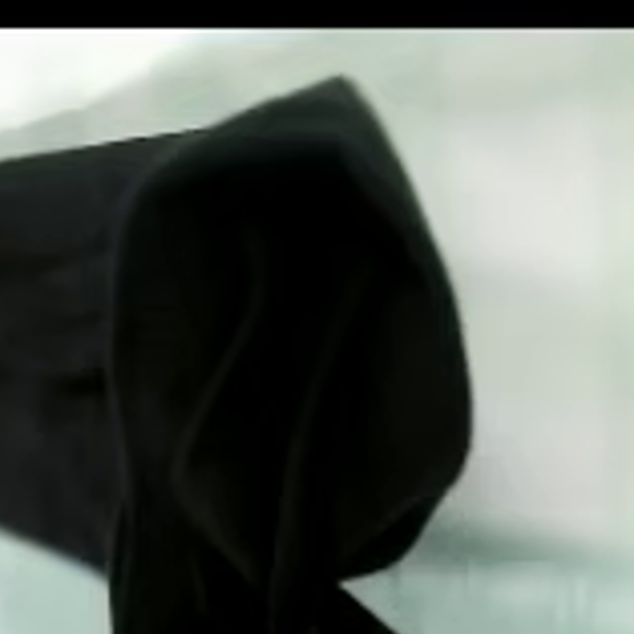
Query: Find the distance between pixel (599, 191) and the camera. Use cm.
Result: 24 cm
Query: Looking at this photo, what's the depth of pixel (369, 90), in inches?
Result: 11 in
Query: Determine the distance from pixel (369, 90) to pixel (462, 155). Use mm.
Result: 36 mm
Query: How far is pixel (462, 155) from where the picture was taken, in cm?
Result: 26 cm
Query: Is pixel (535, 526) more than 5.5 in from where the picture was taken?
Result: yep
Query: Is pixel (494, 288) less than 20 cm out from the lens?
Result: nope
